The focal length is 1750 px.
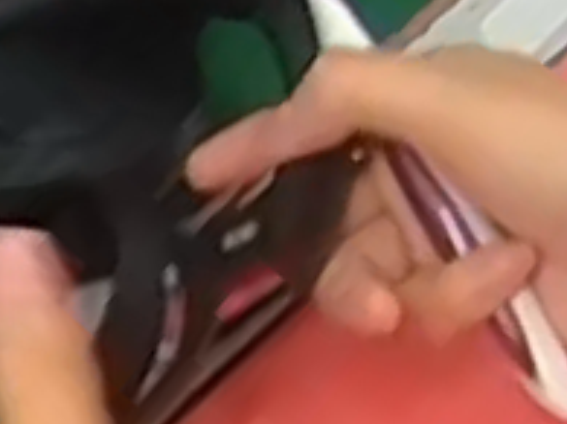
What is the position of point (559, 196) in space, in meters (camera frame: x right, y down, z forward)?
(0.063, -0.004, 0.395)

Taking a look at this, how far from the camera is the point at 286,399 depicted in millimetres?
454

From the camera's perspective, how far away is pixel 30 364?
34.9 centimetres

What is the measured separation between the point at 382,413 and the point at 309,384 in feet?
0.066

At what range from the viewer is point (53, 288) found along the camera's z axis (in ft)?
1.167

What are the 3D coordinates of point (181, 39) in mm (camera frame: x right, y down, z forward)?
(-30, -50, 511)

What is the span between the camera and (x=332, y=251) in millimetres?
424

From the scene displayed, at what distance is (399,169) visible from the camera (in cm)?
43.0

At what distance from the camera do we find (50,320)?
352 mm

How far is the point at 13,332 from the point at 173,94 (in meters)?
0.177

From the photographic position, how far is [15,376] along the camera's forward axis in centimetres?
34.8

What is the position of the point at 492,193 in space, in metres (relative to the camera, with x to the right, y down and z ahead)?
(0.049, -0.004, 0.406)

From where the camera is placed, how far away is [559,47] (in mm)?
534

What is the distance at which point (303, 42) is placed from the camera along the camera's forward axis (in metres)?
0.442
